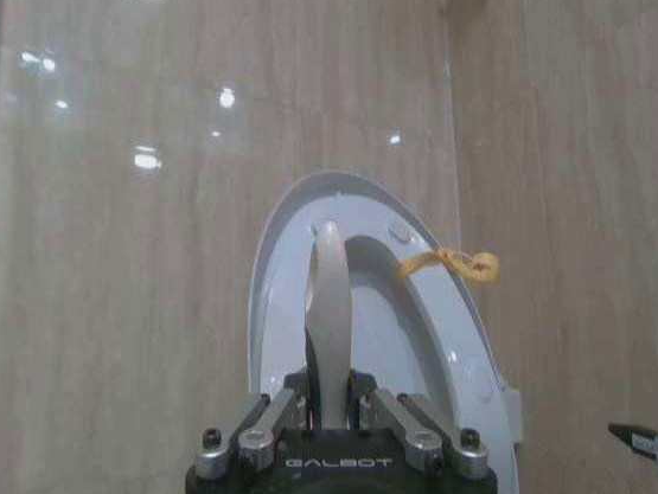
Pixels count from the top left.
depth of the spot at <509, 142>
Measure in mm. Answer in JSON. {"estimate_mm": 966}
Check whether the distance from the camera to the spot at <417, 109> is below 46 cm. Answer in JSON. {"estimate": false}
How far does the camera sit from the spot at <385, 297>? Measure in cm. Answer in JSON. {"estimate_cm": 63.2}
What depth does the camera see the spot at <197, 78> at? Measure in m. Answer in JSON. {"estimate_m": 0.841}
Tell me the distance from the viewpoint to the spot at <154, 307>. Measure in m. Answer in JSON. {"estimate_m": 0.722}
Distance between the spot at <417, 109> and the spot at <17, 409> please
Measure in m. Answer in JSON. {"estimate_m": 0.998}
